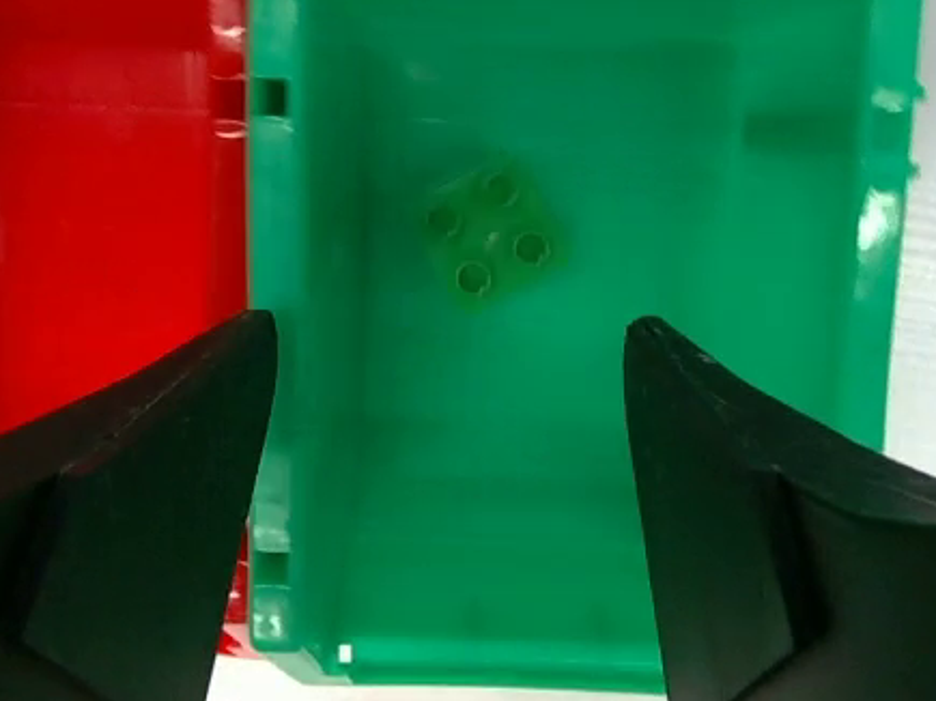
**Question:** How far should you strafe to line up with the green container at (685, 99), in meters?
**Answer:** 0.062 meters to the right

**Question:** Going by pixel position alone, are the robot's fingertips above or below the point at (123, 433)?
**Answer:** above

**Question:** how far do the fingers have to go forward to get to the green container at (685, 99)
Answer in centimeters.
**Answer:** about 9.1 centimeters

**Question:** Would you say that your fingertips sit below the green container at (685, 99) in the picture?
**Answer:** yes

